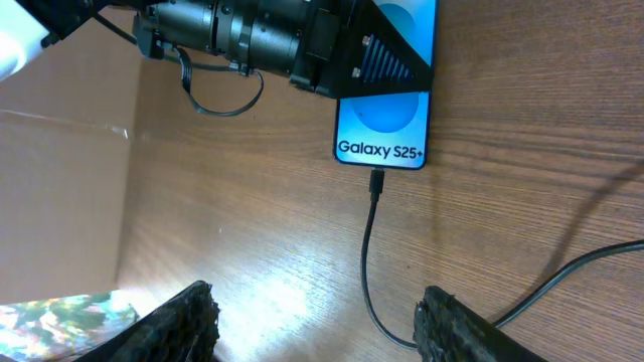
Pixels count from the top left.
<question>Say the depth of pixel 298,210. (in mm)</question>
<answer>369 millimetres</answer>
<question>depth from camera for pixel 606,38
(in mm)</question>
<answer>195 millimetres</answer>
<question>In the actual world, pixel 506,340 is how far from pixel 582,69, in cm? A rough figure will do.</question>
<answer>21 centimetres</answer>
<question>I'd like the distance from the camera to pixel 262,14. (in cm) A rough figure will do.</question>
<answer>21 centimetres</answer>
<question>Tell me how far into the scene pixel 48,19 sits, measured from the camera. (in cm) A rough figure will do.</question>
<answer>16 centimetres</answer>
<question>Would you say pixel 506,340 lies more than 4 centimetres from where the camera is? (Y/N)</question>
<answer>Y</answer>
